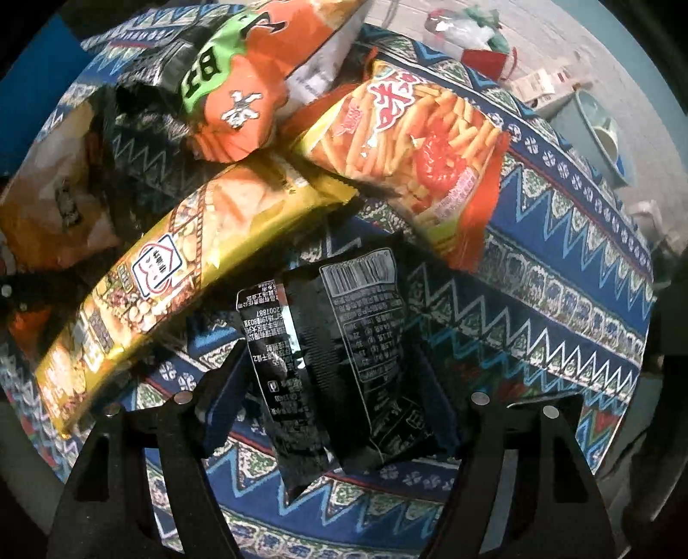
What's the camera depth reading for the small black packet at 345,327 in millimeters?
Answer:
91 millimetres
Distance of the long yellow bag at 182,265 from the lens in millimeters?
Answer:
89 millimetres
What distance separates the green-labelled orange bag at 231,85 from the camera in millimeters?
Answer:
72 millimetres
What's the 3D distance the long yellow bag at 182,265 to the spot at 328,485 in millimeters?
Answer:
129 millimetres
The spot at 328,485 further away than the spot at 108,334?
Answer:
Yes
